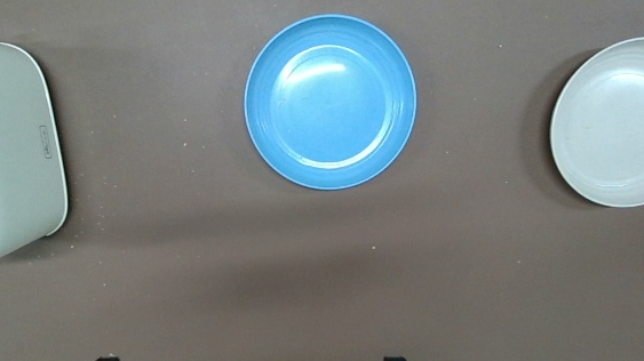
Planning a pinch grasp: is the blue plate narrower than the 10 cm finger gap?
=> Nope.
